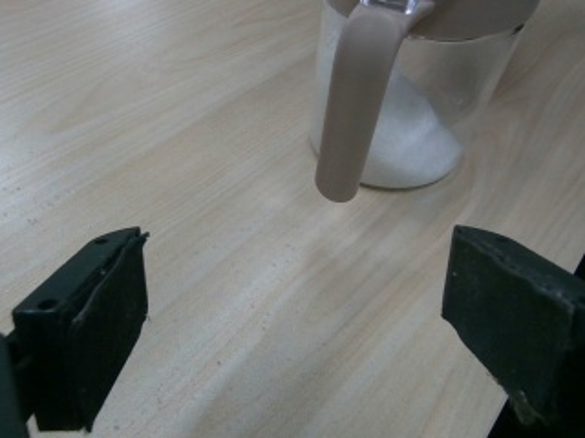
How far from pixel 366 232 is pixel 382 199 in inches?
0.88

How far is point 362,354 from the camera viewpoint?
0.470 ft

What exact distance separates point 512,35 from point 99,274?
0.157 m

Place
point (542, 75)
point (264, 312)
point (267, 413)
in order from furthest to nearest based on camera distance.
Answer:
1. point (542, 75)
2. point (264, 312)
3. point (267, 413)

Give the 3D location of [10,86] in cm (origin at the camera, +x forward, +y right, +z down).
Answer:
(23.7, -17.9, -8.4)

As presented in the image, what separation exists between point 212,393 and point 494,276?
96mm

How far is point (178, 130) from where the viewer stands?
0.217 metres

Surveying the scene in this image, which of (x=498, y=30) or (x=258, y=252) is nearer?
(x=498, y=30)

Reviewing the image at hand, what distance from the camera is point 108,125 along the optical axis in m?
0.218

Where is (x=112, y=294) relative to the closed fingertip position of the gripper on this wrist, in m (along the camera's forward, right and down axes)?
(-0.039, -0.037, 0.007)

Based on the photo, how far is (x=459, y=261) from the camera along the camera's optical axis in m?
0.093

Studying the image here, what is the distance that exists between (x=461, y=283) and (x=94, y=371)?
7.9 centimetres

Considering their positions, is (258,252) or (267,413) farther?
(258,252)

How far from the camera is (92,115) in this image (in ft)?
0.727

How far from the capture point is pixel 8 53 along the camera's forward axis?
26.2cm

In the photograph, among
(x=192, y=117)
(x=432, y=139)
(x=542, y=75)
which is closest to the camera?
(x=432, y=139)

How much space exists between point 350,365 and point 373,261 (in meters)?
0.046

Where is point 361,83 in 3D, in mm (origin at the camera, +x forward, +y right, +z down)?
(120, 20, -41)

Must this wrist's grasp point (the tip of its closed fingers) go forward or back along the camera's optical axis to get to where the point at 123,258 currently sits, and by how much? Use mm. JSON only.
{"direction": "back", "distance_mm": 33}

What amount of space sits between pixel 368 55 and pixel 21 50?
27.0cm

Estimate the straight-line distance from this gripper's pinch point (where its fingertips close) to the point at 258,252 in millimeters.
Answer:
57

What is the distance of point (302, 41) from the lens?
285 millimetres

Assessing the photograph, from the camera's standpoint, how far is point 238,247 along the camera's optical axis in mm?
169

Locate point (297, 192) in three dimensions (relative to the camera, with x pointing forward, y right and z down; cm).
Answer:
(19.2, 0.2, -1.3)

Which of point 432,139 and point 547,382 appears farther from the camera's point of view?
point 432,139

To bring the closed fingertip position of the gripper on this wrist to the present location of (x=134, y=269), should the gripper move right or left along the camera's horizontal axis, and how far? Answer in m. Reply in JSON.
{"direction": "left", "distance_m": 0.037}

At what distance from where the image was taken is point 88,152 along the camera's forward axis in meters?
0.202
